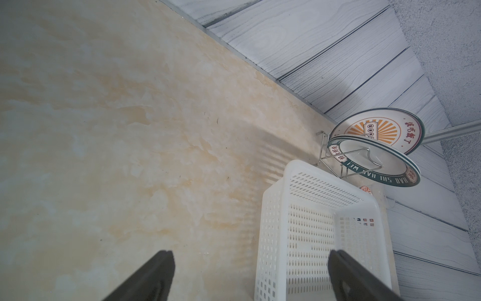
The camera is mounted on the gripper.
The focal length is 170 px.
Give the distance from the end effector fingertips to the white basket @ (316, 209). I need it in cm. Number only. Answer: 39.5
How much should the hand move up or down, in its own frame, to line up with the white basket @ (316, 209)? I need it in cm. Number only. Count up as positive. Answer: -22.1
